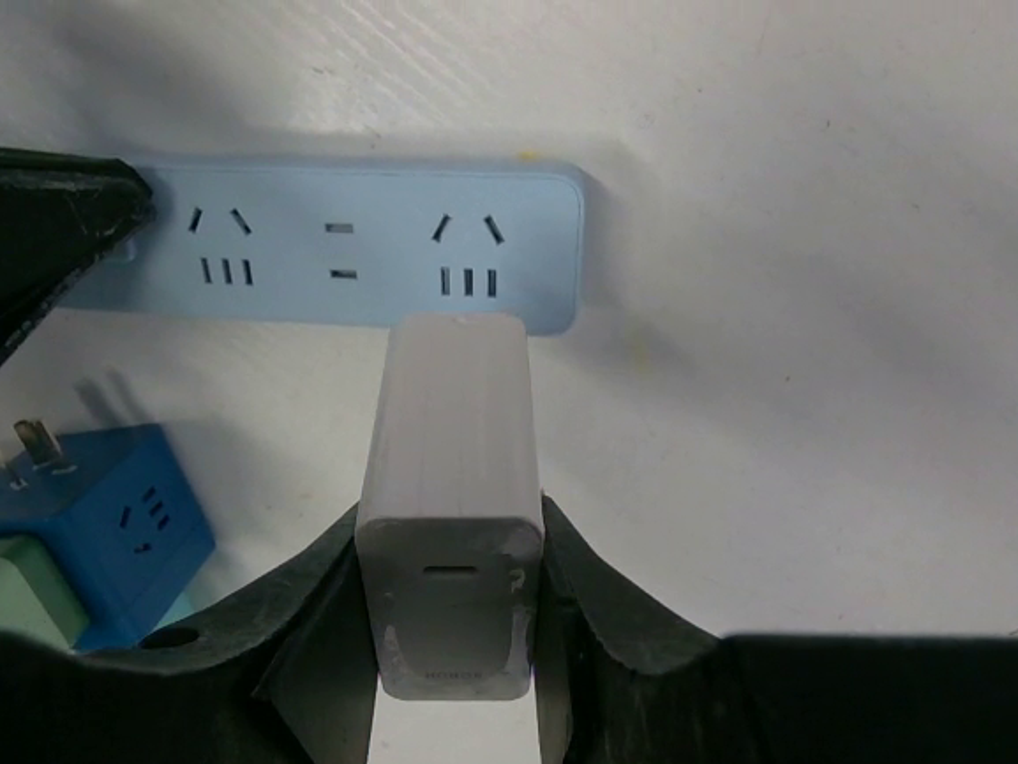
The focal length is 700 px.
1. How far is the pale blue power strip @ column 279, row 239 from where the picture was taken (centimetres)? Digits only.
18.7
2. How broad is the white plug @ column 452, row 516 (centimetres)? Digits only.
2.7
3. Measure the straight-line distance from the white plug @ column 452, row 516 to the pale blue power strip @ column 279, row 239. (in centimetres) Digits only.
11.7
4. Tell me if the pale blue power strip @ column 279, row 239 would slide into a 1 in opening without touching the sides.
No.
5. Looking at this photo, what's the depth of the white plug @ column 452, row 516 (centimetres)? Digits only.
10.2
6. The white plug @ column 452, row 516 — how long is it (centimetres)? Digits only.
7.3
